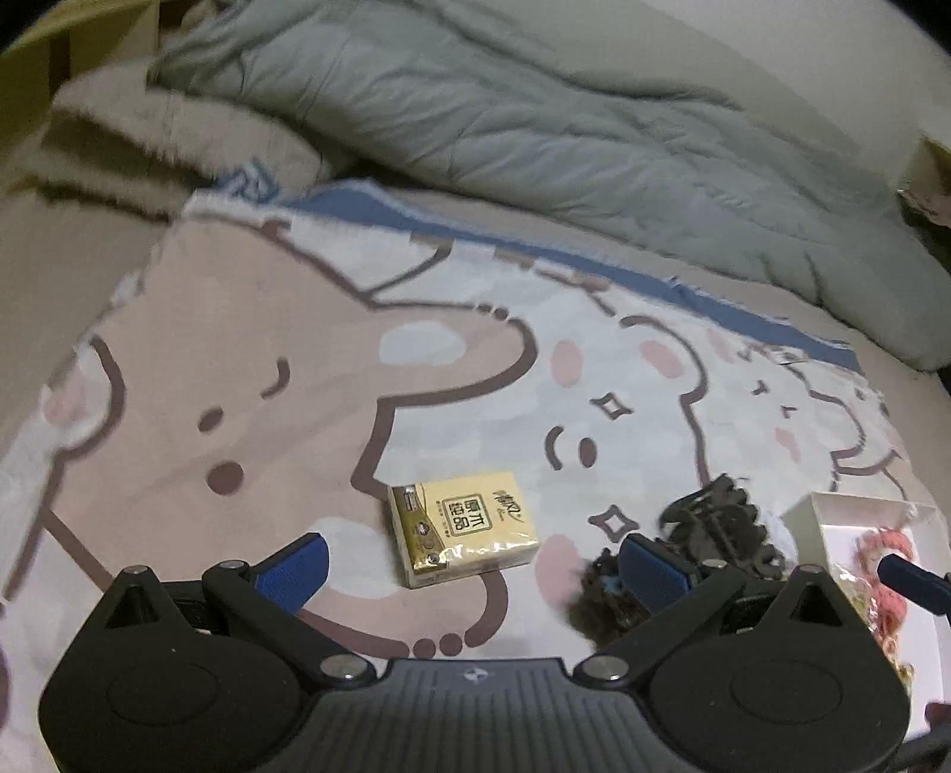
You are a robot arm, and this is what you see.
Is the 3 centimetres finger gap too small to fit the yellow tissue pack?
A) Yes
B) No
A
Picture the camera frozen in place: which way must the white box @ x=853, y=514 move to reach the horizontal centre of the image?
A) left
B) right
A
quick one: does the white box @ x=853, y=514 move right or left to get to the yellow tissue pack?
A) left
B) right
A
